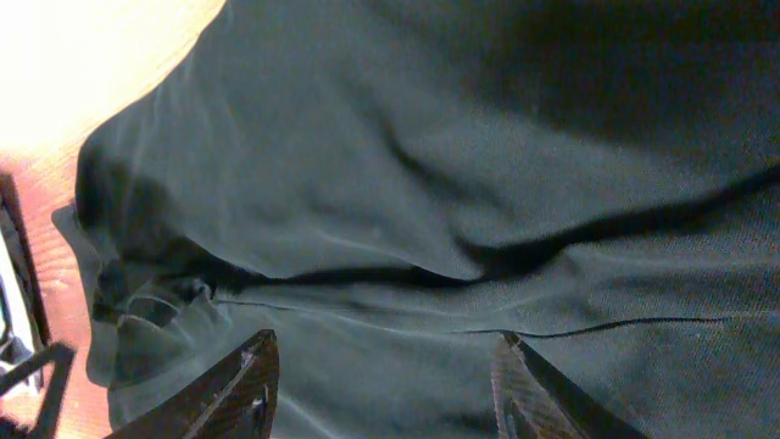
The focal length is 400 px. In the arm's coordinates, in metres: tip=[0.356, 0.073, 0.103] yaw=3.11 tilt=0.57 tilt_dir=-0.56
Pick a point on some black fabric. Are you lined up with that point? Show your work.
Black fabric: pixel (429, 174)
Where the gripper would land: (493, 265)
Gap right in the picture: about -0.031 m
Gap up in the picture: about 0.040 m
Picture right, in the arm's axes = (cos(yaw), sin(yaw)) = (cos(3.11), sin(3.11)) = (-1.000, 0.032)
Picture up, in the arm's axes = (-sin(yaw), cos(yaw)) = (-0.032, -1.000)
Move = gap right * picture right + gap up * picture up = -0.031 * (-1.000, 0.032) + 0.040 * (-0.032, -1.000) = (0.030, -0.041) m
Target = tip + move = (0.356, 0.073) + (0.030, -0.041) = (0.386, 0.032) m
Length of the move = sqrt(0.030^2 + (-0.041)^2) = 0.051 m
Lined up (within 0.02 m)? 0.051 >= 0.02, so no
